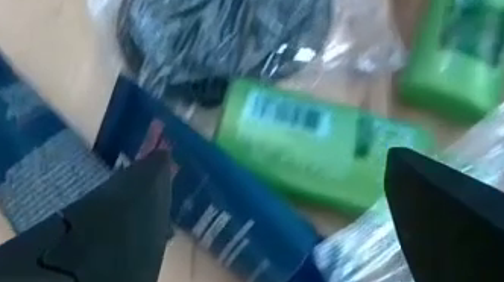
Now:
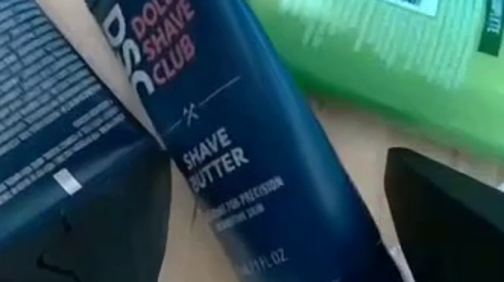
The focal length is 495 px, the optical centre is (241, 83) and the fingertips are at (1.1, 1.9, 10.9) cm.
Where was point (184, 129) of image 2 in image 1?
[185, 218]
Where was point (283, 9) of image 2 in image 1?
[238, 139]
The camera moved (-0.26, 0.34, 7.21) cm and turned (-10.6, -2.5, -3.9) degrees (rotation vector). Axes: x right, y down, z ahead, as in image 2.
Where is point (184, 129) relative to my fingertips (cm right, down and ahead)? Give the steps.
In image 1: (185, 218)
Lens distortion: small, but there's too little parallax to triangulate reliably
Depth by eye ~ 9.6 cm
Right of the camera = (x - centre x) * depth / focal length = (184 - 241) * 9.6 / 495 = -1.1 cm
Down from the camera = (y - centre y) * depth / focal length = (129 - 83) * 9.6 / 495 = 0.9 cm
From the fingertips = (right, down, depth) - fingertips = (-1.1, 0.9, 9.6) - (1.1, 1.9, 10.9) = (-2.2, -1.0, -1.3) cm
Between the fingers? maybe
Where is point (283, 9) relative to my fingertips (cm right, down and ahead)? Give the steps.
In image 1: (238, 139)
Lens distortion: small
Corrected for the turn = (238, 139) rotated by (10.6, 2.5, 3.9) degrees = (259, 48)
Shift in y = 48 - 9 = 39 px
Pixels from centre = 48 - 83 = -35 px
Depth = (focal length * move down - pixels from centre * move ahead) / shift = (495 * 0.34 - (-35) * 7.21) / 39 = (168.3 - (-252.35)) / 39 = 420.65 / 39 = 10.8 cm
Right of the camera = (x - centre x) * depth / focal length = (283 - 241) * 10.8 / 495 = 0.9 cm
Down from the camera = (y - centre y) * depth / focal length = (9 - 83) * 10.8 / 495 = -1.6 cm
From the fingertips = (right, down, depth) - fingertips = (0.9, -1.6, 10.8) - (1.1, 1.9, 10.9) = (-0.2, -3.5, -0.1) cm
Between the fingers? no
